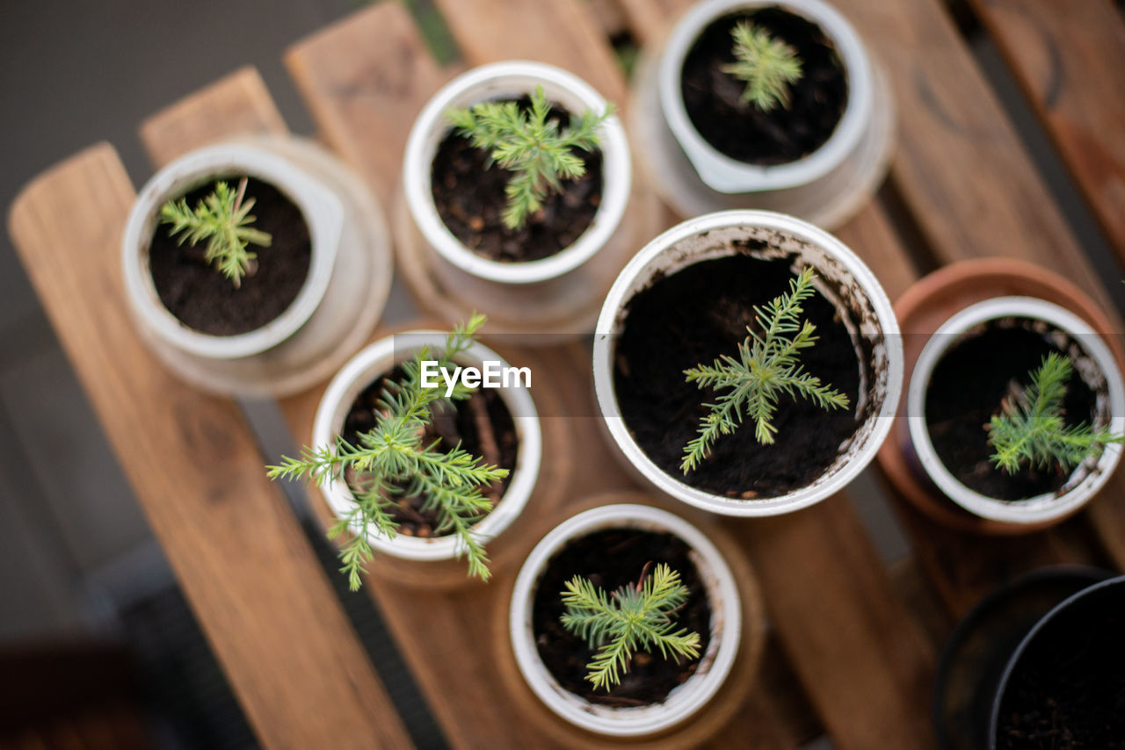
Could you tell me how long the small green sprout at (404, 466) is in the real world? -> 103 millimetres
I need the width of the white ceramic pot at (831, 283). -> 102 millimetres
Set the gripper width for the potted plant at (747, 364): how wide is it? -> 107 millimetres
